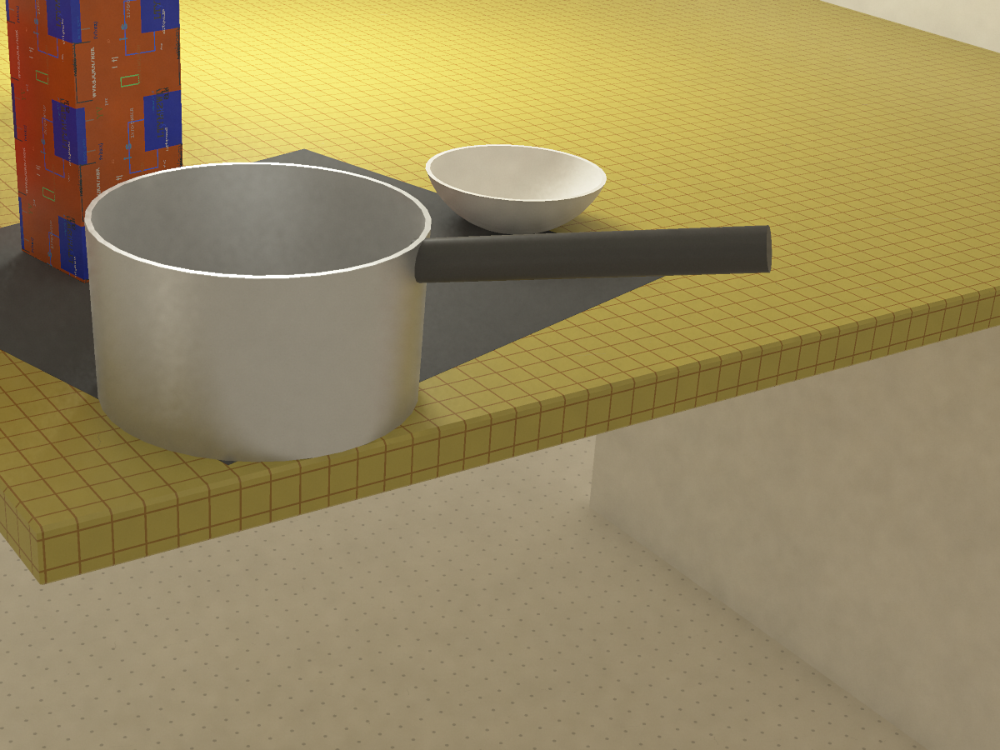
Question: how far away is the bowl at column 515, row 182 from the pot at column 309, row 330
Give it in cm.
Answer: Estimated: 42.1 cm.

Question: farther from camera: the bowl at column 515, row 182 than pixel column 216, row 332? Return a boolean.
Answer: True

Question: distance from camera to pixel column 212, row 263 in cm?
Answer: Somewhere near 89.5 cm.

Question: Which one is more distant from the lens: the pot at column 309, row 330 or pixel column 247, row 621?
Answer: The farther one is pixel column 247, row 621.

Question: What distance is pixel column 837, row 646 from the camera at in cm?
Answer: Depth: 204.5 cm.

